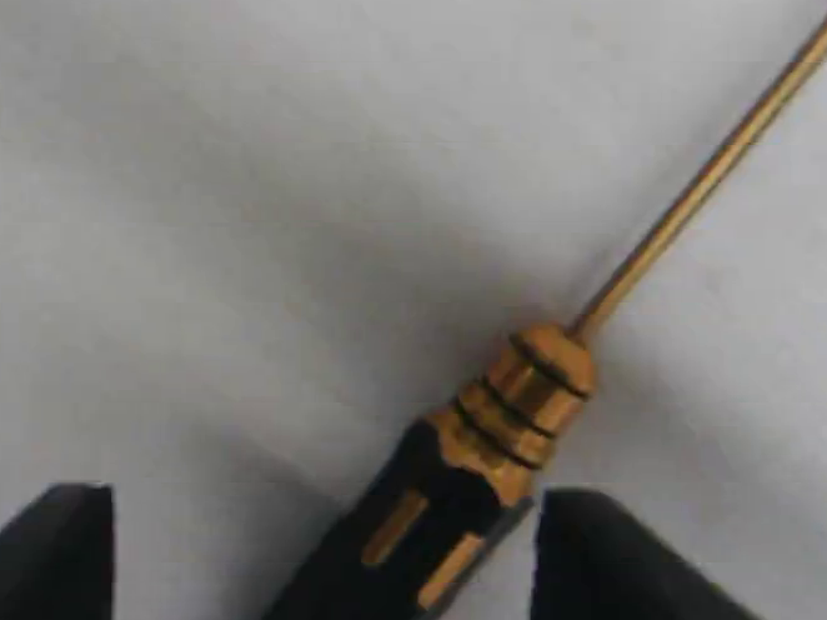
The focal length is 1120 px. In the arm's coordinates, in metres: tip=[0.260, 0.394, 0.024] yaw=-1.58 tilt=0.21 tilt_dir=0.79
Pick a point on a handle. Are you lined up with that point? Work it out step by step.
Handle: at (377, 595)
Where the gripper would land: (357, 460)
Error right in the picture ≈ 0.004 m
Error up in the picture ≈ -0.012 m
Picture right, in the arm's axes = (cos(yaw), sin(yaw)) = (cos(-1.58), sin(-1.58)) = (-0.009, -1.000)
Picture up, in the arm's axes = (-sin(yaw), cos(yaw)) = (1.000, -0.009)
Move = error right * picture right + error up * picture up = 0.004 * (-0.009, -1.000) + (-0.012) * (1.000, -0.009) = (-0.012, -0.004) m
Goal = tip + move = (0.260, 0.394) + (-0.012, -0.004) = (0.248, 0.390) m
Distance to move = sqrt((-0.012)^2 + (-0.004)^2) = 0.013 m
Lined up (within 0.02 m)? 0.013 < 0.02, so yes
